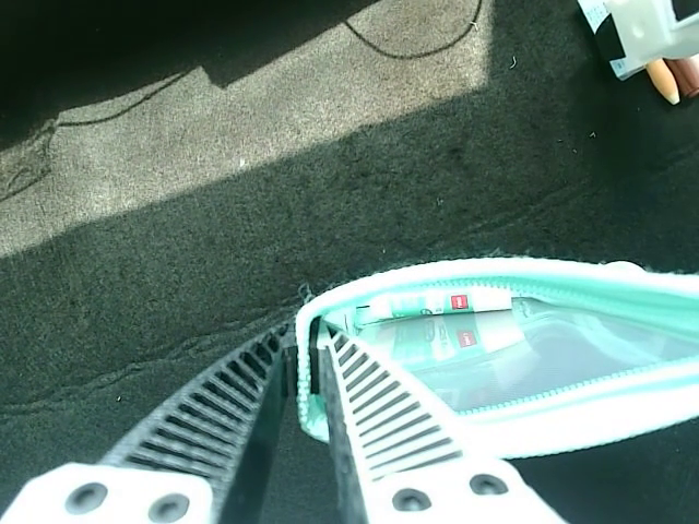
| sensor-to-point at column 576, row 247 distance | 27.2 cm. |
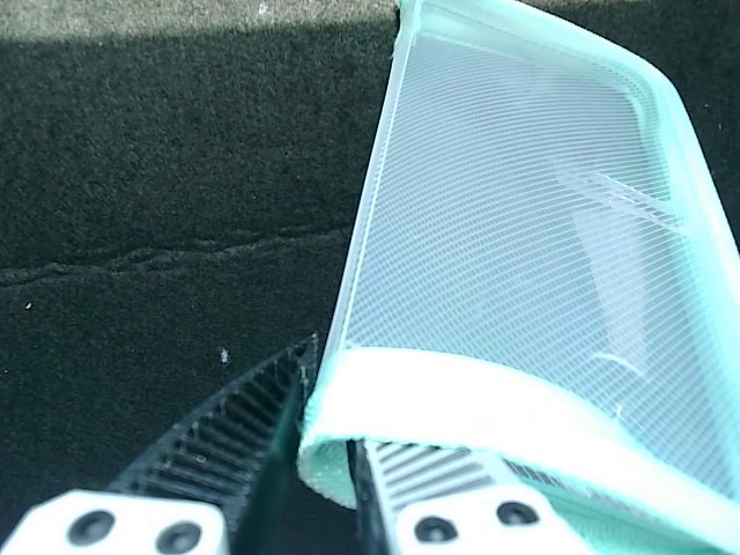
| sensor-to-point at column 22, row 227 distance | 23.2 cm. |
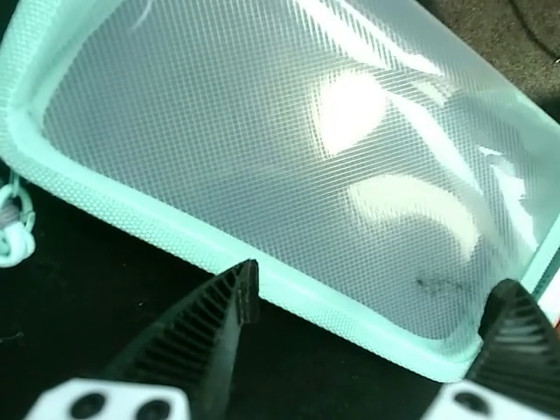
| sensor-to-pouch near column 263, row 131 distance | 18.0 cm. |
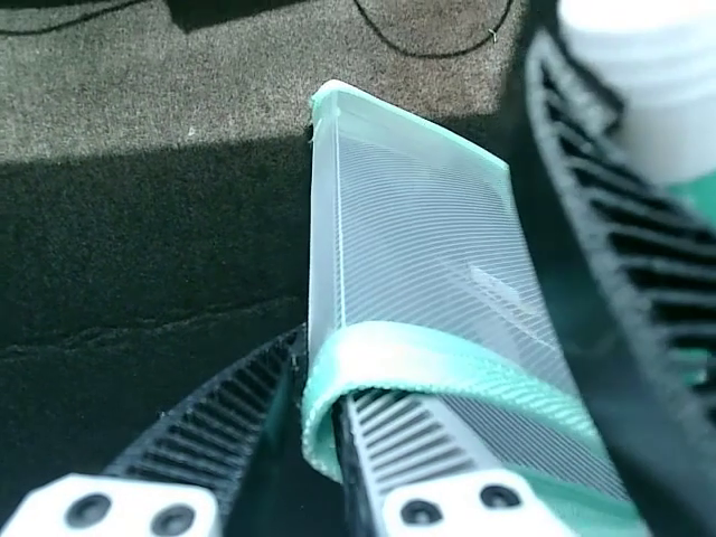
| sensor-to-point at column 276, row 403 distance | 10.9 cm. |
